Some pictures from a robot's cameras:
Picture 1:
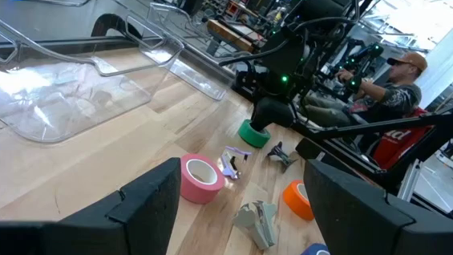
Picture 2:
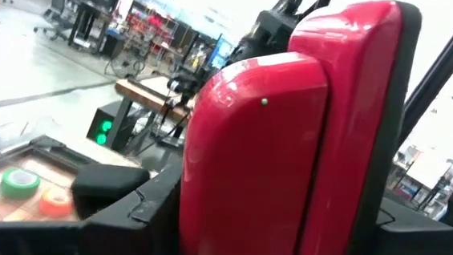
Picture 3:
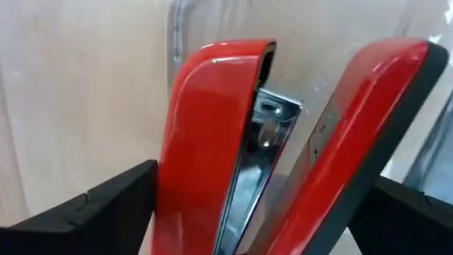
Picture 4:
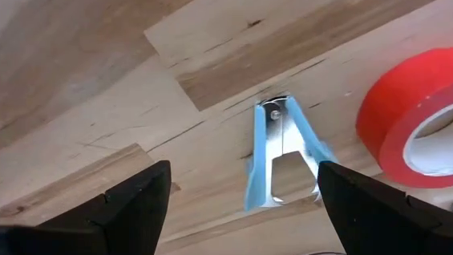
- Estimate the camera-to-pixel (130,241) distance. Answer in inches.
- ~2.7 inches
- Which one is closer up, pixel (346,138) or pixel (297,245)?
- pixel (346,138)
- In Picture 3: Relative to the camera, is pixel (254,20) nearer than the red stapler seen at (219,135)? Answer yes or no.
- no
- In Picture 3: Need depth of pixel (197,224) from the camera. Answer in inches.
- ~3.5 inches
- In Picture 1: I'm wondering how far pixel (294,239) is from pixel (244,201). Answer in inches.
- ~3.2 inches
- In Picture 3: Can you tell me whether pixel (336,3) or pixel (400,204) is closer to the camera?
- pixel (400,204)
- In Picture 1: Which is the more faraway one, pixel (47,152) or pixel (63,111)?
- pixel (63,111)
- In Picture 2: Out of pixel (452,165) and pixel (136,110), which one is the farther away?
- pixel (452,165)
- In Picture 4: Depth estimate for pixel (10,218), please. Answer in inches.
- ~7.1 inches
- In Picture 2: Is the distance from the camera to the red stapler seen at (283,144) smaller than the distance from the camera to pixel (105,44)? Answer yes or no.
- yes
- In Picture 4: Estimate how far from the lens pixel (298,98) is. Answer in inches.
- ~5.0 inches
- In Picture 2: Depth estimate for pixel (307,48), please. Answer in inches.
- ~2.8 inches
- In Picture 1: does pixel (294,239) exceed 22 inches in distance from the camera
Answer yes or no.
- no
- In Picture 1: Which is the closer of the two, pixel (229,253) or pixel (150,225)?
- pixel (150,225)
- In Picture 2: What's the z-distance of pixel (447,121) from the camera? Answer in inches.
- ~158.1 inches
